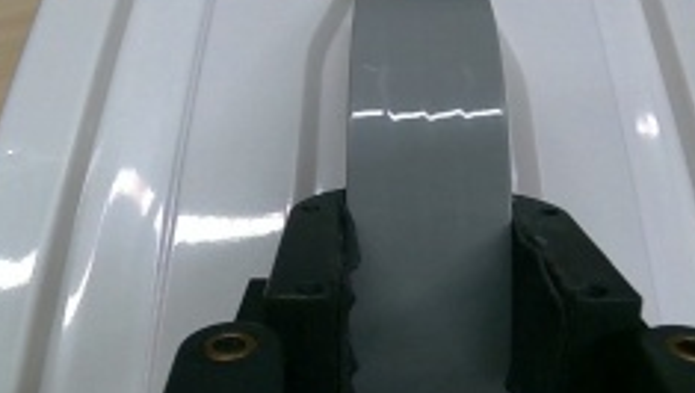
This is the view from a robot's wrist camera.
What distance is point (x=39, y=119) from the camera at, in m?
about 0.148 m
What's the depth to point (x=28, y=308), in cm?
about 11.9 cm
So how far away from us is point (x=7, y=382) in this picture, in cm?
about 10.8 cm
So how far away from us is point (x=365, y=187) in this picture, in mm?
about 97 mm
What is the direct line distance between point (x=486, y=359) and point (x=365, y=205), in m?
about 0.030 m
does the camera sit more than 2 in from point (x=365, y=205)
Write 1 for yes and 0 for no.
1
